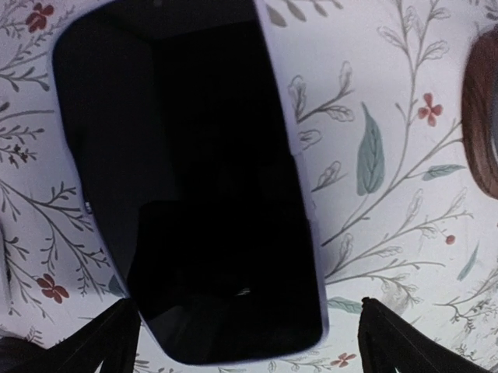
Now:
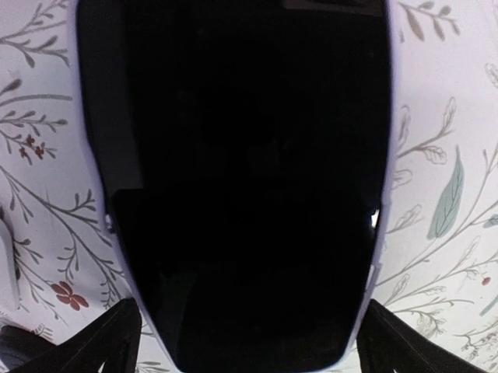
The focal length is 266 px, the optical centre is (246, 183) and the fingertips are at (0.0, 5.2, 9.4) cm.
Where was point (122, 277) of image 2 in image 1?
[93, 259]
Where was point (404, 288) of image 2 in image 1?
[351, 250]
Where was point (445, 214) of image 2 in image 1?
[370, 168]
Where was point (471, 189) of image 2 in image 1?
[394, 142]
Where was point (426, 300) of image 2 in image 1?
[383, 263]
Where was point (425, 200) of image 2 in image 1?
[342, 157]
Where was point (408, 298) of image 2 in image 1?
[359, 260]
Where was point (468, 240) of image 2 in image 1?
[408, 194]
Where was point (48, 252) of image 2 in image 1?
[33, 245]
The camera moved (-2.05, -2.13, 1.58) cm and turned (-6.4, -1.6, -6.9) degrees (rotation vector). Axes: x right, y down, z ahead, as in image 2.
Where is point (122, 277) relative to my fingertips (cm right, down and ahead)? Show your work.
Match in image 1: (93, 259)
Lens distortion: large, but it has little effect on this depth
With the camera's turn undone = (93, 259) rotated by (6.4, 1.6, 6.9) degrees = (100, 209)
Disparity in y = 209 - 277 = -68 px
Pixels from centre = 209 - 183 = 26 px
Depth = (focal length * move down - pixels from centre * move ahead) / disparity = (266 * (-2.13) - 26 * 1.58) / (-68) = (-566.58 - 41.08) / (-68) = -607.66 / (-68) = 8.9 cm
Right of the camera ≈ -4.7 cm
Down from the camera ≈ 3.6 cm
From the fingertips = (right, down, depth) - fingertips = (-4.7, 3.6, 8.9) - (0.0, 5.2, 9.4) = (-4.7, -1.6, -0.5) cm
If I closed now, would that point be between the fingertips? maybe
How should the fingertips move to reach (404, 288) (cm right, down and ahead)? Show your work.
Match in image 1: (351, 250)
Lens distortion: too large to triangulate
Depth by eye ≈ 9.0 cm
Right of the camera ≈ 6.5 cm
Down from the camera ≈ 4.3 cm
From the fingertips = (right, down, depth) - fingertips = (6.5, 4.3, 9.0) - (0.0, 5.2, 9.4) = (6.5, -0.9, -0.4) cm
If I closed now, would that point be between the fingertips? no
